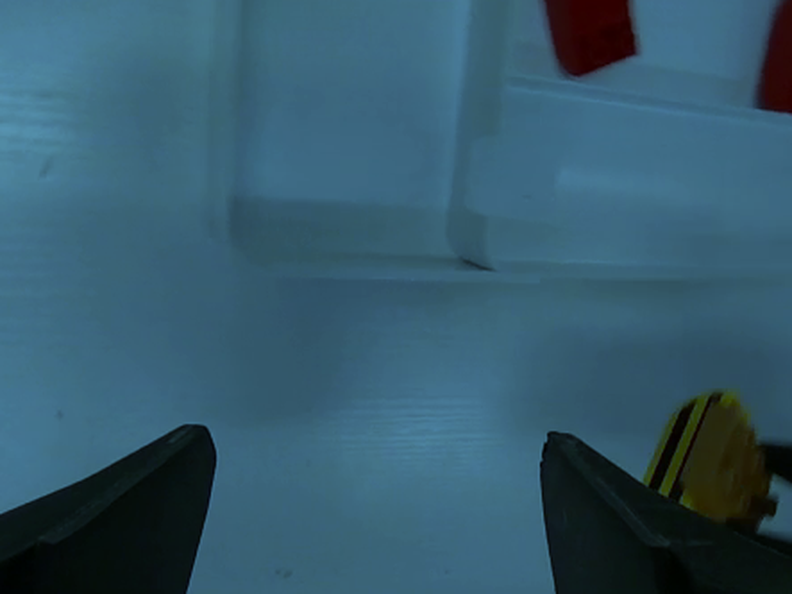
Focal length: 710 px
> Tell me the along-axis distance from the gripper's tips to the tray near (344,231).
15.9 centimetres.
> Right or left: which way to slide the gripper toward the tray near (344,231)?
Left.
